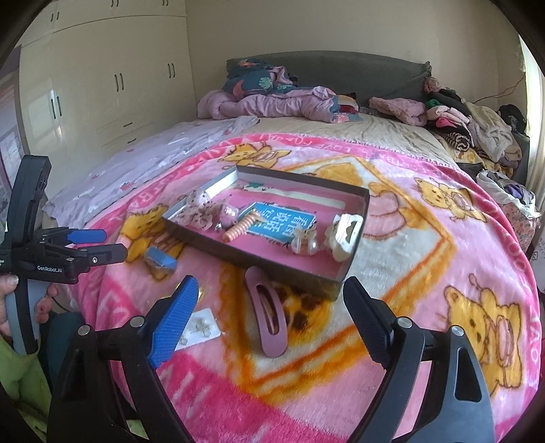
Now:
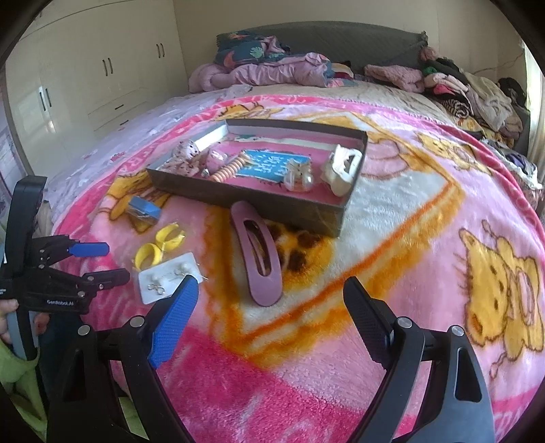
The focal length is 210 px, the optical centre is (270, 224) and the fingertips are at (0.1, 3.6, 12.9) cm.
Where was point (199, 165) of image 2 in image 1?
[212, 218]
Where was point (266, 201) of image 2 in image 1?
[275, 268]
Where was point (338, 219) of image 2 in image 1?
[337, 288]
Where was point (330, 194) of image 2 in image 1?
[331, 259]
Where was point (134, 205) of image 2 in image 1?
[152, 256]
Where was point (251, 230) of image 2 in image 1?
[263, 293]
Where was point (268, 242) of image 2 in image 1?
[277, 306]
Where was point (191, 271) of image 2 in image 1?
[210, 327]
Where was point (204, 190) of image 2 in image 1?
[218, 249]
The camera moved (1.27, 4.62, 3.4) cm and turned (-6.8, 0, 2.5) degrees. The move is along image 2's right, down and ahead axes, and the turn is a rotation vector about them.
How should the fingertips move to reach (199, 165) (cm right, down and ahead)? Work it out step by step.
In image 1: (212, 218)
Lens distortion: too large to triangulate
Depth by eye ≈ 29.4 cm
Right of the camera ≈ -10.7 cm
Down from the camera ≈ -8.9 cm
From the fingertips = (right, down, depth) - fingertips = (-10.7, -8.9, 29.4) - (0.1, 3.6, 12.9) = (-10.8, -12.5, 16.5) cm
Between the fingers? no
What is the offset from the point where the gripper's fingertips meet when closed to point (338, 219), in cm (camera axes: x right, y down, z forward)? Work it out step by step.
In image 1: (337, 288)
Lens distortion: too large to triangulate
Depth by eye ≈ 18.3 cm
Right of the camera ≈ 6.2 cm
Down from the camera ≈ -0.4 cm
From the fingertips = (right, down, depth) - fingertips = (6.2, -0.4, 18.3) - (0.1, 3.6, 12.9) = (6.1, -4.0, 5.4) cm
Between the fingers? no
